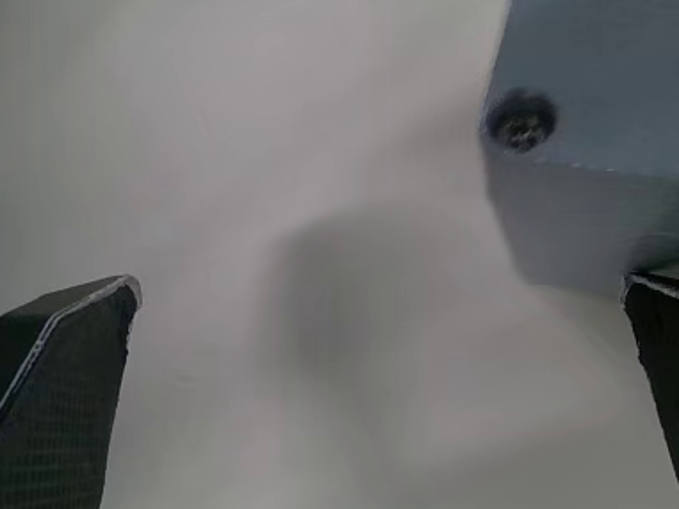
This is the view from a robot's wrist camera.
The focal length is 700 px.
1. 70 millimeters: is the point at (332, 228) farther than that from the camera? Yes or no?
Yes.
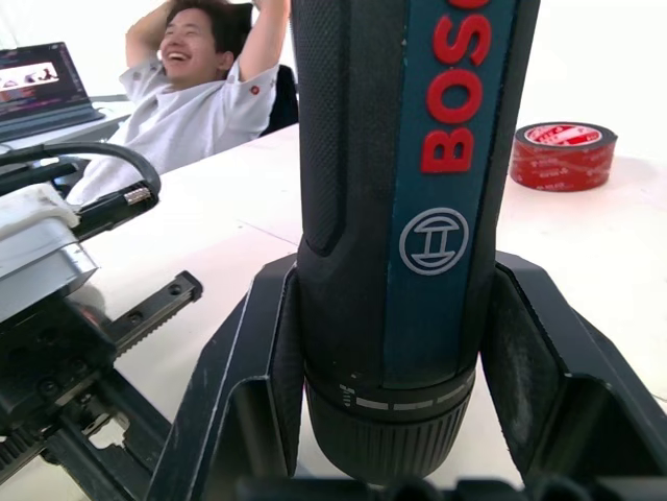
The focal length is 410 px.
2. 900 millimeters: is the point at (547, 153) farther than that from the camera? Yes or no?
No.
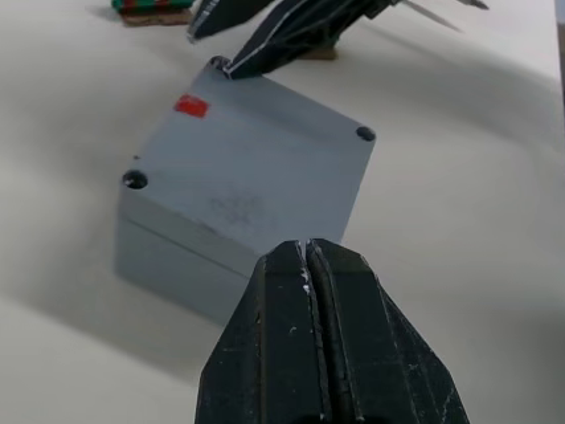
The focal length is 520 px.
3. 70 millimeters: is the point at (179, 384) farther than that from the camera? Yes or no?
Yes.
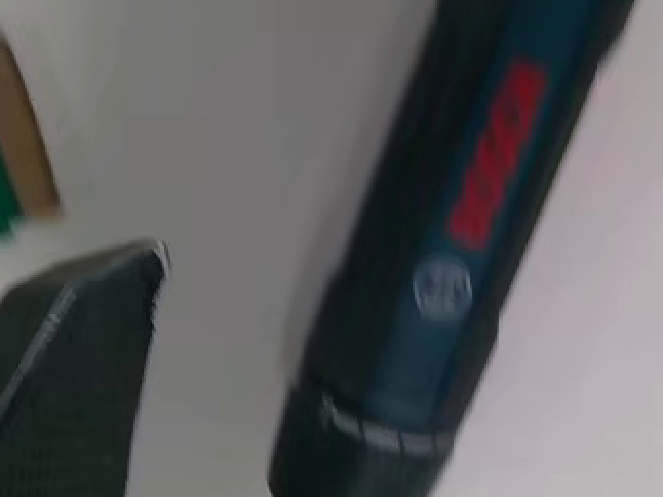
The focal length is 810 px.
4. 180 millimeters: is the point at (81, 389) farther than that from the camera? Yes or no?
No.
